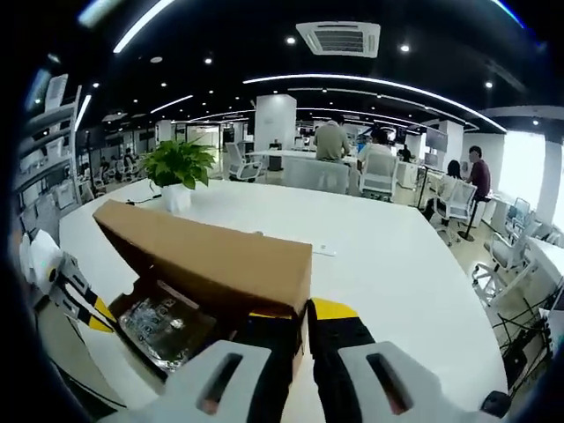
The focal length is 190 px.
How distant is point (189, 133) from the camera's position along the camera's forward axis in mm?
5354

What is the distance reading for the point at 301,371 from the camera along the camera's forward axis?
0.207 metres

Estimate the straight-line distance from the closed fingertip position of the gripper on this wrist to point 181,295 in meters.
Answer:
0.249

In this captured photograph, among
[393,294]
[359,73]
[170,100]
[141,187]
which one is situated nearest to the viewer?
[393,294]

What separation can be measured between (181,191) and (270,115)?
16.556ft

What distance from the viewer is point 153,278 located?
26.0cm

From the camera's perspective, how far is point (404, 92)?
3.478 metres

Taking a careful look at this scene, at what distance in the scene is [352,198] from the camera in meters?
0.999

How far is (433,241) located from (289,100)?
555.3 cm

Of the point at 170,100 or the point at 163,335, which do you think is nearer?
the point at 163,335

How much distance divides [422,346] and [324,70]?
14.858 feet

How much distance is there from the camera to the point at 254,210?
77.4cm

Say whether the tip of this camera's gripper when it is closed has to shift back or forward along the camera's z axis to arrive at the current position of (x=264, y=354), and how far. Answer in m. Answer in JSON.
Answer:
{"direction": "back", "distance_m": 0.077}

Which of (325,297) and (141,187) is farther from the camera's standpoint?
(141,187)

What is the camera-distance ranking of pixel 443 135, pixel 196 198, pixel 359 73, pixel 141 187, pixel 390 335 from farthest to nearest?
pixel 359 73 → pixel 443 135 → pixel 141 187 → pixel 196 198 → pixel 390 335

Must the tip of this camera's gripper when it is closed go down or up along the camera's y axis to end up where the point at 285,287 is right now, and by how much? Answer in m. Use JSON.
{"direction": "up", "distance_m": 0.020}

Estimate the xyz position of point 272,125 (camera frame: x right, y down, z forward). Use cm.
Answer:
(-68.7, -264.2, 496.5)

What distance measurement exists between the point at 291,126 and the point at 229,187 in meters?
4.874

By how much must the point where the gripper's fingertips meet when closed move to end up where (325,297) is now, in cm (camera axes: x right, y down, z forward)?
(5.1, 11.7, 23.2)

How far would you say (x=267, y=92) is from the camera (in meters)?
4.673

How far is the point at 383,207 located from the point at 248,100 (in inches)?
232.29

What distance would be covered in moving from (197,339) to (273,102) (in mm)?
5717

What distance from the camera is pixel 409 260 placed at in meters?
0.476

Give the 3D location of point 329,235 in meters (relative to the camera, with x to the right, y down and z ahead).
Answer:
(0.109, 0.067, 0.607)

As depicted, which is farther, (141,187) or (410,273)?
(141,187)

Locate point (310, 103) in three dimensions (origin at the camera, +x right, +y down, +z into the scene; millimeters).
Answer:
(490, -3805, 5467)

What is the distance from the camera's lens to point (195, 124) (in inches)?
212.20
